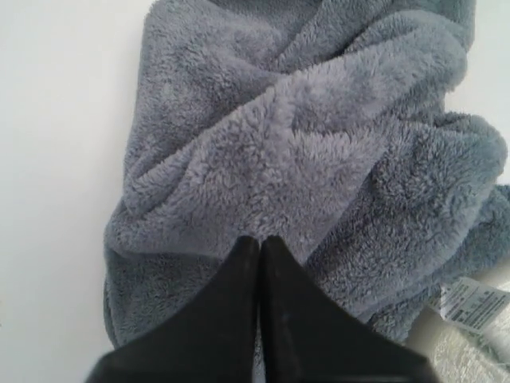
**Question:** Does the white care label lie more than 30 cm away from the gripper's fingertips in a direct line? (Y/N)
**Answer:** N

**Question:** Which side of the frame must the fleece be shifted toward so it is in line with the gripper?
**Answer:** left

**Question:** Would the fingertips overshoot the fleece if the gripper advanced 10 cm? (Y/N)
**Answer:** Y

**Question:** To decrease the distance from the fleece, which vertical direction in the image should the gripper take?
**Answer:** up

